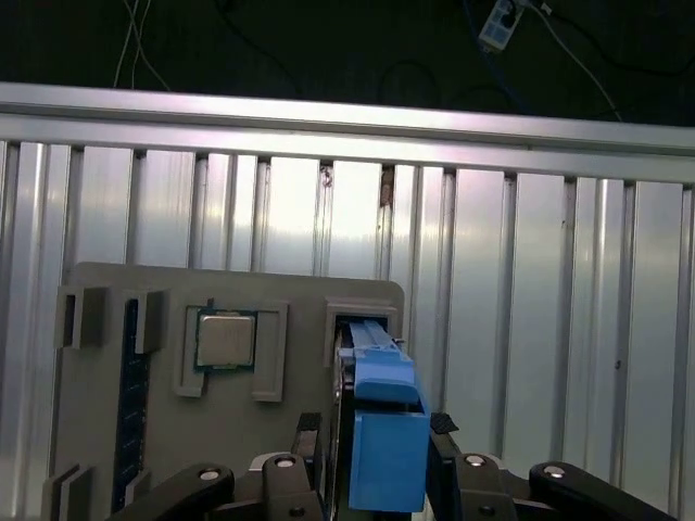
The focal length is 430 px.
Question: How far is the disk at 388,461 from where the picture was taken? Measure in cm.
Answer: 11.6

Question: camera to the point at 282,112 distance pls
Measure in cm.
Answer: 27.7

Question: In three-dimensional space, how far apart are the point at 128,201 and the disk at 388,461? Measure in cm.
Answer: 23.9

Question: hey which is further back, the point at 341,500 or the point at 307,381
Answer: point at 307,381

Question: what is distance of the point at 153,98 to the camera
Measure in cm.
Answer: 27.5

